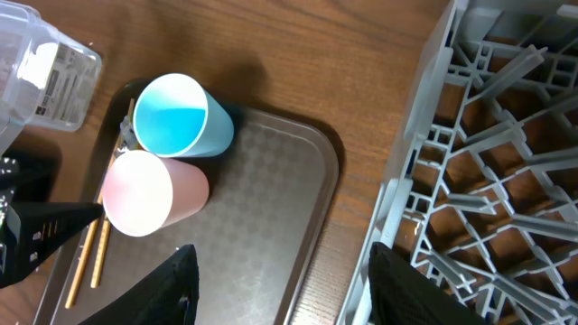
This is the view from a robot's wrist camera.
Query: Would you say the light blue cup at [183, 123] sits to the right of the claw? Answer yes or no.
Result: no
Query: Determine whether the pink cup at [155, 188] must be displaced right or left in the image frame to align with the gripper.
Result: right
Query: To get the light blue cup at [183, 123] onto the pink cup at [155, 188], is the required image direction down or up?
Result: down
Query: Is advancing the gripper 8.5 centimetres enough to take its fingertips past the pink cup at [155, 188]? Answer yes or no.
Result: no
